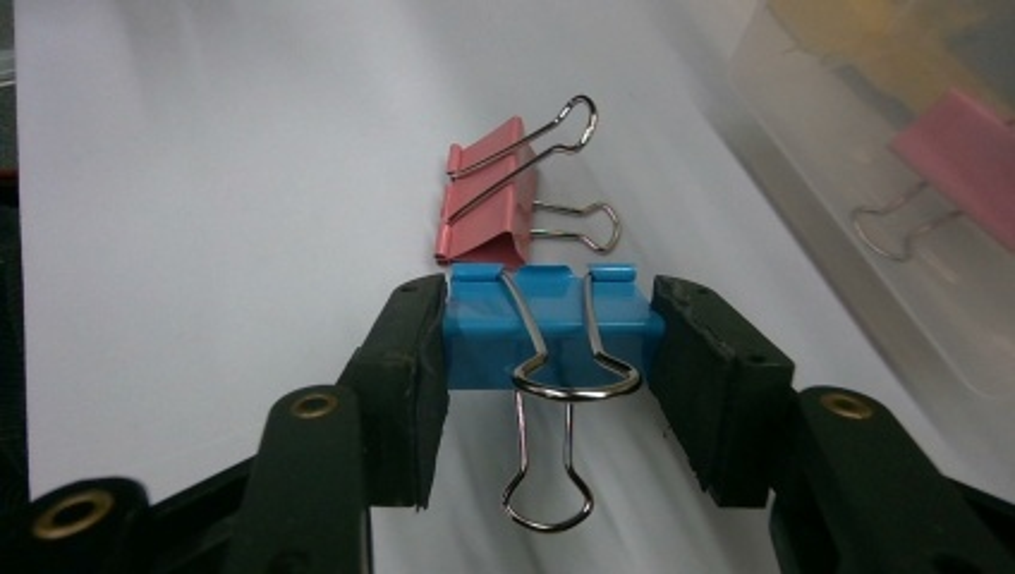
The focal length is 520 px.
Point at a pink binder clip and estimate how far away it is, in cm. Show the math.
Position in the image: (484, 235)
Edge pixels: (509, 121), (528, 247)
Apparent span = √((528 − 509)² + (247 − 121)²) = 127 px
Real span ≈ 3.7 cm
Depth = focal length × real span / apparent span = 520 × 3.7 / 127 = 15.1 cm
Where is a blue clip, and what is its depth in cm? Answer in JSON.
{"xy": [487, 343], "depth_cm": 9.1}
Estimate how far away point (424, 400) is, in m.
0.077
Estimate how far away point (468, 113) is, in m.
0.183
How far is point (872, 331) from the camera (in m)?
0.152
